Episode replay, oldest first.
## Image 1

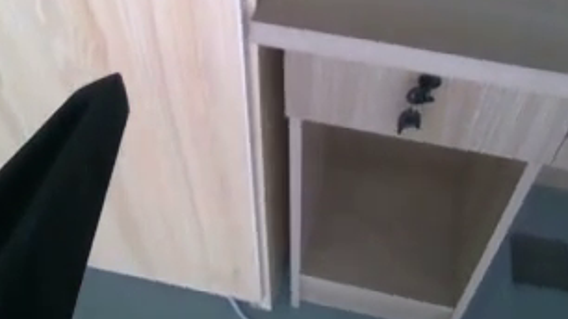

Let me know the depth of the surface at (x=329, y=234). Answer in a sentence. The depth is 1.099 metres.
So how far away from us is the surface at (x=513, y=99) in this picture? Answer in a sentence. I'd say 0.569 metres.
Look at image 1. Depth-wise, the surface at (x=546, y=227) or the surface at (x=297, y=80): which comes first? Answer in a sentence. The surface at (x=297, y=80) is closer.
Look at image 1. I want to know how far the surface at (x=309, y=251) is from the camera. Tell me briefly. Depth: 1.084 metres.
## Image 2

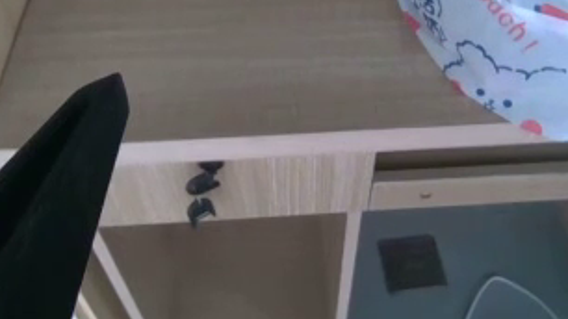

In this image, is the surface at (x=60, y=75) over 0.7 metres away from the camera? no
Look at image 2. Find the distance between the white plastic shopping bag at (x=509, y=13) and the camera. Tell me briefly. 0.427 metres from the camera.
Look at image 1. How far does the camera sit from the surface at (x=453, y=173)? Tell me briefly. Somewhere near 1.146 metres.
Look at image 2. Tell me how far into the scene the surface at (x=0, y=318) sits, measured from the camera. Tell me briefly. 0.084 metres from the camera.
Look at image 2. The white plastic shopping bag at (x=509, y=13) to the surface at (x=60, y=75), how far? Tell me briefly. Estimated: 0.366 metres.
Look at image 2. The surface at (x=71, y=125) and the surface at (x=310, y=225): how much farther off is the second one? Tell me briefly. Looks like 0.982 metres.
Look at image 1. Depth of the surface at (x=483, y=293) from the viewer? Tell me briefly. Estimated at 1.136 metres.
